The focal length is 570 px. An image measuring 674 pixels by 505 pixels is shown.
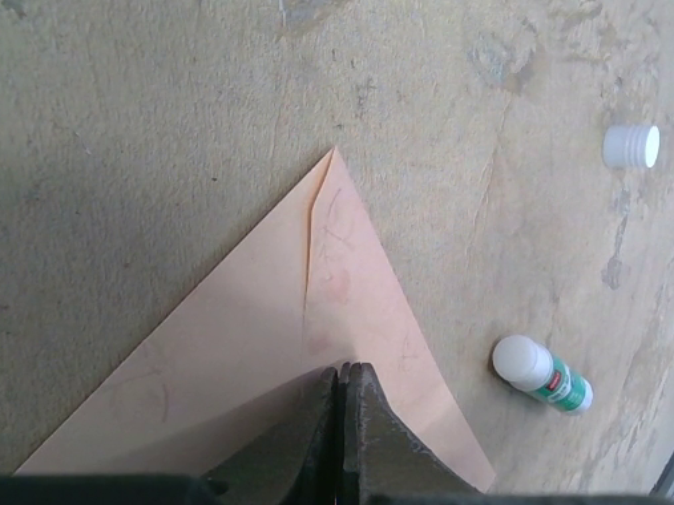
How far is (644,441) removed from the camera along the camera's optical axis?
429 mm

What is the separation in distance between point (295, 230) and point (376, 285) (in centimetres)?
3.5

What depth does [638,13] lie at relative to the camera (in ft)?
0.910

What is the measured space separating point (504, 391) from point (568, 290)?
0.066m

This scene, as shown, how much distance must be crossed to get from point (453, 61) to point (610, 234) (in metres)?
0.173

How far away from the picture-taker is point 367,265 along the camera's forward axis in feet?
0.512

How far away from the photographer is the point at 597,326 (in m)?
0.302

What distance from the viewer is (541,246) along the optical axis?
0.771 ft

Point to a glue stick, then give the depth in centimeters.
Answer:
(541, 372), 20.9 centimeters

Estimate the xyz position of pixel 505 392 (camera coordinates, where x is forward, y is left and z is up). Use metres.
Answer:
(0.232, -0.071, -0.059)

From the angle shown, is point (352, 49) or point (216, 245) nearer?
point (216, 245)

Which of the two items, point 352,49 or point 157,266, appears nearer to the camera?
point 157,266

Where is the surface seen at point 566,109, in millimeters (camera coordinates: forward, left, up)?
(234, -96, 59)

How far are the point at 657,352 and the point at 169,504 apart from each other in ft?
1.508

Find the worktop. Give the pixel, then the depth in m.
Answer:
[71, 100], 0.097 m

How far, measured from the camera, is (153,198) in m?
0.110

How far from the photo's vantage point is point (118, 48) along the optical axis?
4.00 inches

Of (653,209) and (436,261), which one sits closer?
(436,261)

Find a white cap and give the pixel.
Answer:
[633, 146]

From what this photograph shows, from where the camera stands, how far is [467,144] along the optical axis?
183mm
